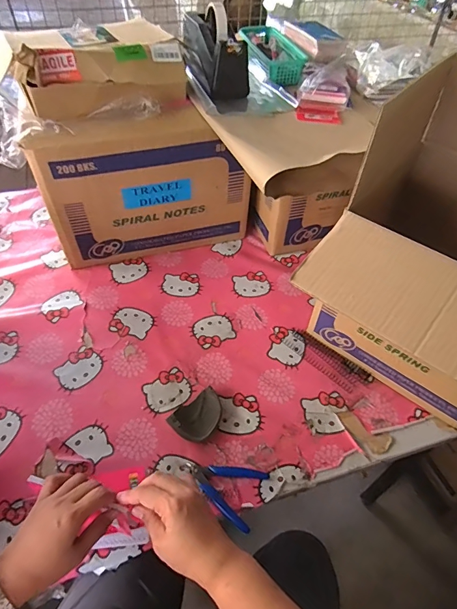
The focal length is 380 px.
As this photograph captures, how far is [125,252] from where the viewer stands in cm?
85.3

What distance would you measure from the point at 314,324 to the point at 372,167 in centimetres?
30.5

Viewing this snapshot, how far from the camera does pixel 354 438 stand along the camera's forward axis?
0.617m

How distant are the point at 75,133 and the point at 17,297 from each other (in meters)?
0.362

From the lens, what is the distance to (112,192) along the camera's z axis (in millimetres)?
730

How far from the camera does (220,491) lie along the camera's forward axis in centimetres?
55.6

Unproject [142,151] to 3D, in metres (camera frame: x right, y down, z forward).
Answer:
(-0.154, -0.274, 0.682)

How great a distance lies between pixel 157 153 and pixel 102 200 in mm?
143

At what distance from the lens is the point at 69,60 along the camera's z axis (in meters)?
0.578

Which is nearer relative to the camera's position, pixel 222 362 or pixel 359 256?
pixel 359 256

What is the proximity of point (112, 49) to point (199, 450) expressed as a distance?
0.646 metres

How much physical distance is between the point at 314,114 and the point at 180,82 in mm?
245

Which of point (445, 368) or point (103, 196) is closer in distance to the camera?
point (445, 368)

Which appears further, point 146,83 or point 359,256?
point 146,83

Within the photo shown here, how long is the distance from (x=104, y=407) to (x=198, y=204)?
446 millimetres

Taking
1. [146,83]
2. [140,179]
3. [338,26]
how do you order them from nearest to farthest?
1. [146,83]
2. [140,179]
3. [338,26]

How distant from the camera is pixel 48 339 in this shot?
0.722 m

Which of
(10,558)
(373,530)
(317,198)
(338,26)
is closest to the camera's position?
(10,558)

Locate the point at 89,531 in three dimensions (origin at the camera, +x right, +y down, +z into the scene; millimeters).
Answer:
(-157, 256, 429)

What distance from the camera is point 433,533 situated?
3.720 ft

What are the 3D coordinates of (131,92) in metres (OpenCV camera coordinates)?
(-0.162, -0.354, 0.635)

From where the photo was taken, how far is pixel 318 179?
647mm

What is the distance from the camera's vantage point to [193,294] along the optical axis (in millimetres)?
813
